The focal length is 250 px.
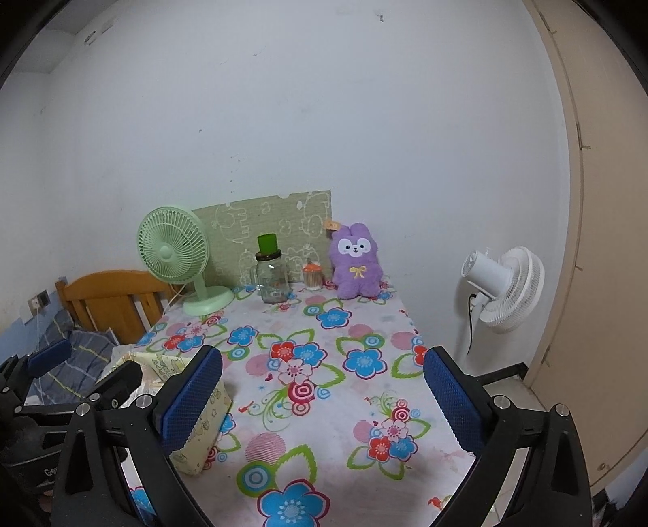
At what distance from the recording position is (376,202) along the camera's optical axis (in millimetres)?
724

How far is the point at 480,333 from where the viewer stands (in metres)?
0.919

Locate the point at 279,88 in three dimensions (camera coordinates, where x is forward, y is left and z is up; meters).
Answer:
(0.583, 0.128, 0.567)

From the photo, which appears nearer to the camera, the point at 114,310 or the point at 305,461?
the point at 305,461

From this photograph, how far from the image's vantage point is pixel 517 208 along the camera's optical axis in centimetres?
70.8

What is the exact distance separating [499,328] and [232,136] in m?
1.002

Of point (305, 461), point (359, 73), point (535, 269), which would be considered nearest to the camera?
point (305, 461)

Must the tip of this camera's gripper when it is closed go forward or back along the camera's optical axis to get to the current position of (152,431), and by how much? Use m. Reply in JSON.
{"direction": "back", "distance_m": 0.077}

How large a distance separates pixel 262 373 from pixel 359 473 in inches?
10.18

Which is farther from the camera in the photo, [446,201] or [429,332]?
[429,332]

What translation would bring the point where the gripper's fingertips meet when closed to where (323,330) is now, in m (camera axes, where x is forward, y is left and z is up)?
(0.421, -0.002, -0.080)

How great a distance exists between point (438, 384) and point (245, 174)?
29.64 inches

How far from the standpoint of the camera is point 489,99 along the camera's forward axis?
561mm

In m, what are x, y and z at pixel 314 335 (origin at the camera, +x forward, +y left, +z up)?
(0.533, 0.017, -0.125)

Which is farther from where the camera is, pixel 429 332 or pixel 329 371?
pixel 429 332

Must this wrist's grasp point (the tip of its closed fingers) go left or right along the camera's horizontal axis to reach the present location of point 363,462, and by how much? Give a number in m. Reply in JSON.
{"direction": "right", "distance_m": 0.052}

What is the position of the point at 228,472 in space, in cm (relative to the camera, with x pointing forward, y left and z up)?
(24.1, 12.5, -26.0)

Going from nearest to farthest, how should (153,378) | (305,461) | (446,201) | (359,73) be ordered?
(305,461)
(153,378)
(359,73)
(446,201)

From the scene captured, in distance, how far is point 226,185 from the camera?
2.298 feet

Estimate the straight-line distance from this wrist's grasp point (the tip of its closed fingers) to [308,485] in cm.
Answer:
24.0

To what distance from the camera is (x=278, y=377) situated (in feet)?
1.378

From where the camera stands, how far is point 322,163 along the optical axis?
2.235ft

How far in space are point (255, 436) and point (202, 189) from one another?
71.2 centimetres

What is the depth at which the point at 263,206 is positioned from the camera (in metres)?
0.730

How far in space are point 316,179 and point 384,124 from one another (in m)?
0.273

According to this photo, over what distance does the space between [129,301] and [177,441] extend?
1081mm

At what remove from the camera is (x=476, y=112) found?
58.8cm
